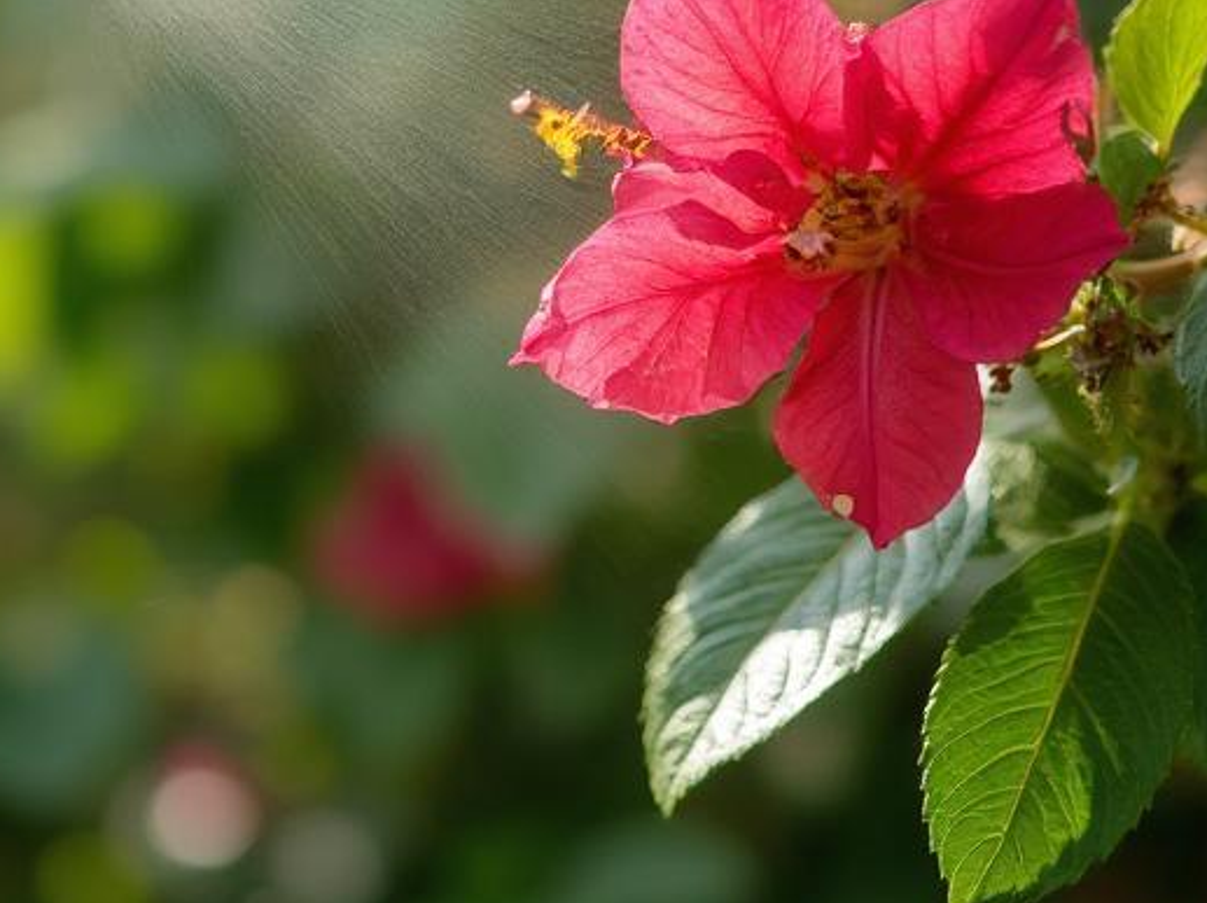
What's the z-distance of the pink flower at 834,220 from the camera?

723 millimetres

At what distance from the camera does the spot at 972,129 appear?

717 millimetres

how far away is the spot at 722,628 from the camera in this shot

784 millimetres

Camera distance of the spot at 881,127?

723 millimetres

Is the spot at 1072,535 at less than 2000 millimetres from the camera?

yes

